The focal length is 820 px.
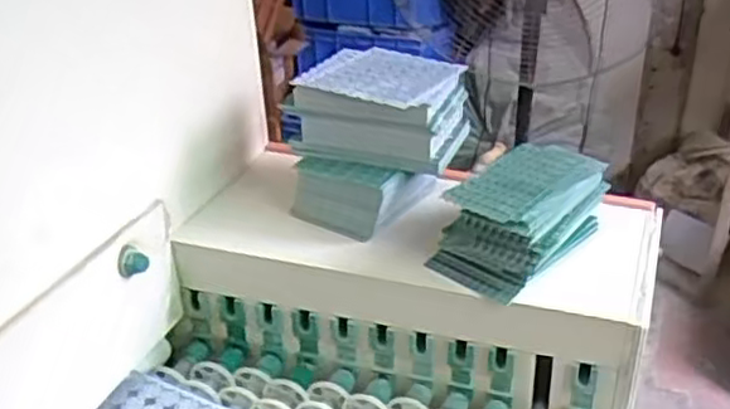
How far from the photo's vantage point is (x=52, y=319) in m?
0.674

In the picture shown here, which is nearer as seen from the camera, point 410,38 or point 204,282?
point 204,282

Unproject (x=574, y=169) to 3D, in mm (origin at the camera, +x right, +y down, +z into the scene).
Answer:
(179, -31, 683)

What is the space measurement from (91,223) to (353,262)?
0.205 meters

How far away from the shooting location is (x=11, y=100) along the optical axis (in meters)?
0.631

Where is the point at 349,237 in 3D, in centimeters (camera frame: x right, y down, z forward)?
(-1.1, 3.0, 75.4)

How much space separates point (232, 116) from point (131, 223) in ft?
0.559

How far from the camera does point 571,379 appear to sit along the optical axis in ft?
2.199

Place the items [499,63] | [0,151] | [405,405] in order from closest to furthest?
[0,151], [405,405], [499,63]

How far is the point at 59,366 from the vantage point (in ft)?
2.269

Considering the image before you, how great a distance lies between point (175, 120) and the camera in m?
0.764

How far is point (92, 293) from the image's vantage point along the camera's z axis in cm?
69.0

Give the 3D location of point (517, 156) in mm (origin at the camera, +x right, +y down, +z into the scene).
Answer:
(137, -43, 720)

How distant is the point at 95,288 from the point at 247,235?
0.127 metres

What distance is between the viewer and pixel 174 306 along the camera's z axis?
0.791 metres

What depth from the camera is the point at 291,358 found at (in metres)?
0.770

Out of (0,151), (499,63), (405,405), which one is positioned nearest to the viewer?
(0,151)

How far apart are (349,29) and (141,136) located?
223.2 cm

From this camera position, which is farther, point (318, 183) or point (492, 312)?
point (318, 183)

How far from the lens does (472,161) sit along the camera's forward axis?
2649 millimetres

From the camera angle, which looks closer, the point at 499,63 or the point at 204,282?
the point at 204,282

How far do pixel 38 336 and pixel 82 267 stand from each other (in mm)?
60

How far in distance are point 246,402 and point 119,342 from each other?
0.371 ft
